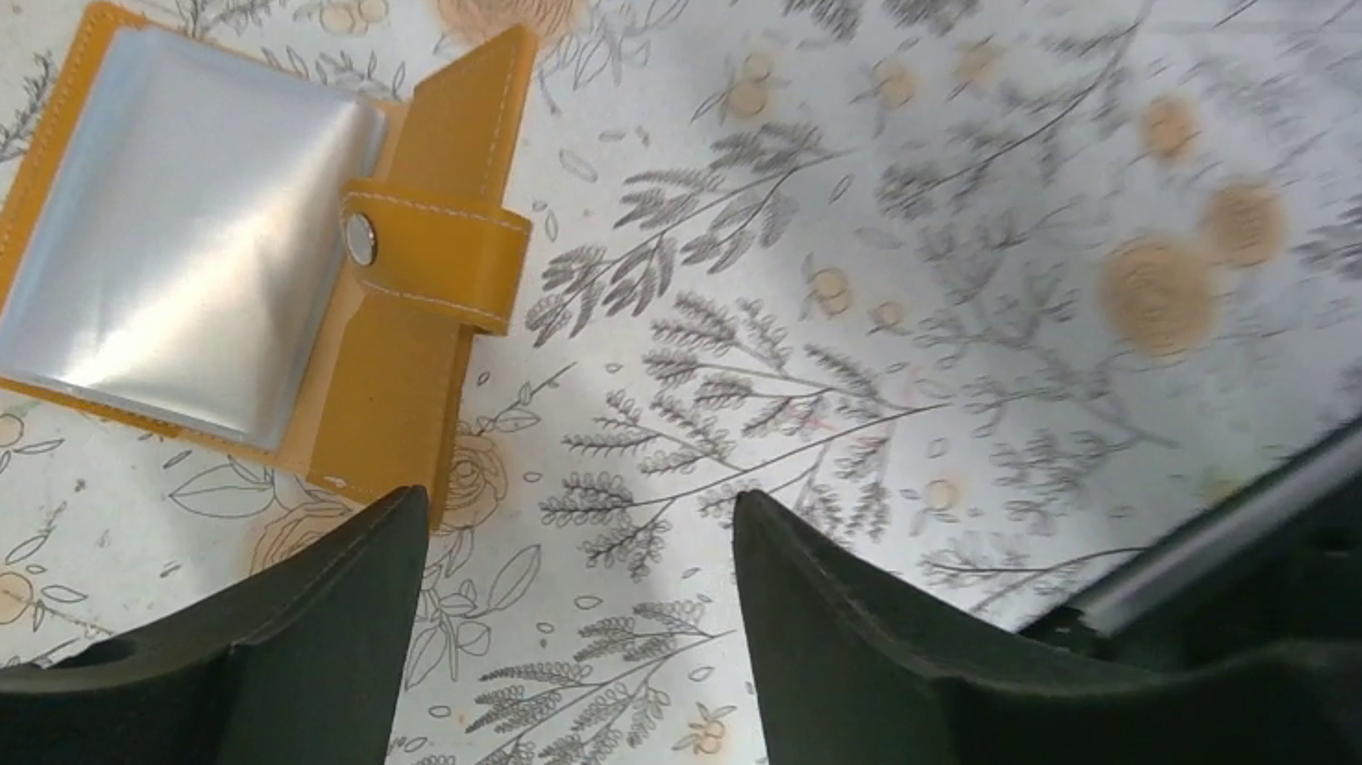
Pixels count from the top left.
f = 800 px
Side to side, the width of the silver card is about 72mm.
The depth of the silver card is 196mm.
The silver card at (167, 300) and the card holder at (85, 300) sit about 19mm from each other.
